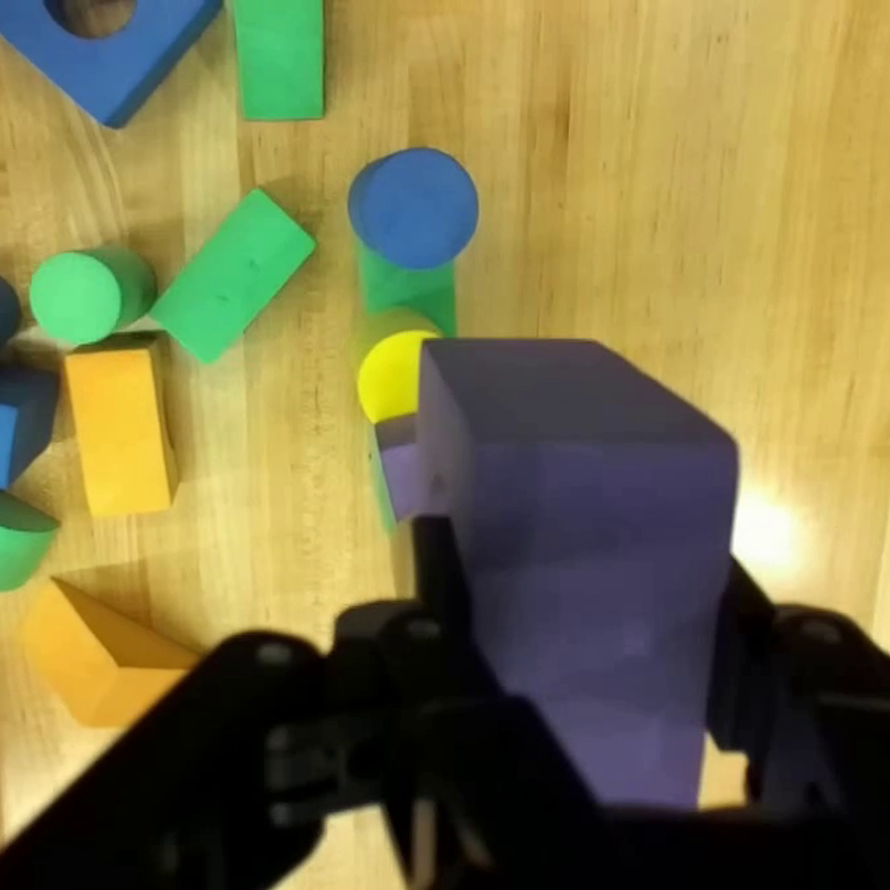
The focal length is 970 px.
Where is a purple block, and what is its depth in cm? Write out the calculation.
Location: (576, 464)
Endpoints: (465, 567), (727, 576)
Apparent span = √((727 - 465)² + (576 - 567)²) = 262 px
True span ≈ 3.9 cm
Distance = focal length × true span / apparent span = 970 × 3.9 / 262 = 14.4 cm
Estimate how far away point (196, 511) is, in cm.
49.4
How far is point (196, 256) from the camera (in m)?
0.422
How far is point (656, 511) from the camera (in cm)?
13.5
